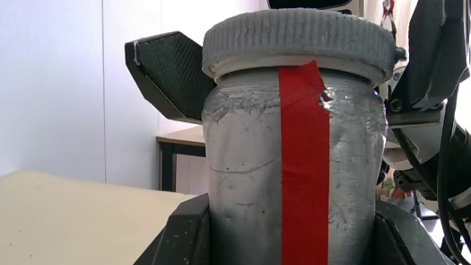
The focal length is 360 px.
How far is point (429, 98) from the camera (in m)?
0.094
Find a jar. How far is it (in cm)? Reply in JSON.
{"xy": [290, 236], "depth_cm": 7.0}
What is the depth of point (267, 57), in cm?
7.2
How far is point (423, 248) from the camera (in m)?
0.067
